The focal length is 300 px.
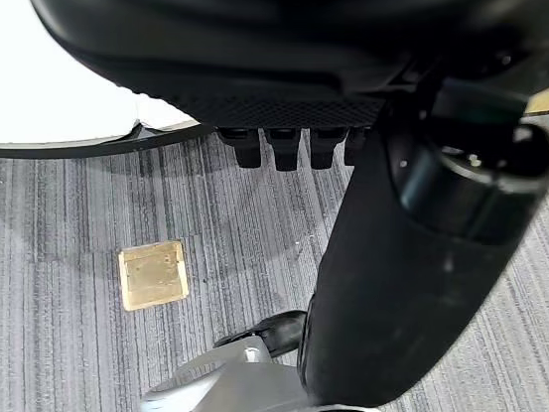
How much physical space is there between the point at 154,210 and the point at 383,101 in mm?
676

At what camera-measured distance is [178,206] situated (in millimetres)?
678

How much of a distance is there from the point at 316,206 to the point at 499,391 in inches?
21.02

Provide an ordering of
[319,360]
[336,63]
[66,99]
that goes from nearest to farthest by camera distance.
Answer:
1. [336,63]
2. [319,360]
3. [66,99]

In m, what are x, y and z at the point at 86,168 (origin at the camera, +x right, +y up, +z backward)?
(-0.403, 0.081, -0.703)

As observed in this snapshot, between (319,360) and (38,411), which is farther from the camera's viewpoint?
(38,411)

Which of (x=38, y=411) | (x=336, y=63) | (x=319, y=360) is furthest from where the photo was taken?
(x=38, y=411)

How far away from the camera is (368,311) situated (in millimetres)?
60

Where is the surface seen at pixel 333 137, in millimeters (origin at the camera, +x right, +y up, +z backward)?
(22, 26, -112)

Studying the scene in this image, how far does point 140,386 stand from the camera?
0.575 metres

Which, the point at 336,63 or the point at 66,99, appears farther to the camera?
the point at 66,99

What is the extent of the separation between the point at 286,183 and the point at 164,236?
0.285 metres

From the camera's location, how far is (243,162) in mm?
159

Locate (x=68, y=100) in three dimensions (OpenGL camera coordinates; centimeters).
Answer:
(-19.8, 10.1, -31.5)

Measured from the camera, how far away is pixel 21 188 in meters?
0.689

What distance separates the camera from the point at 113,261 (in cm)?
64.4

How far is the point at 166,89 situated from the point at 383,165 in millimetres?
46

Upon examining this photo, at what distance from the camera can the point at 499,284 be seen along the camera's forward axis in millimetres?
626

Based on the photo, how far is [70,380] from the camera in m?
0.578

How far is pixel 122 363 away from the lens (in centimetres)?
58.7

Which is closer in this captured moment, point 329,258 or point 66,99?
point 329,258

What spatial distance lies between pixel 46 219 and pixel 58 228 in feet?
0.106

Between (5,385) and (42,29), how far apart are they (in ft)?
1.979
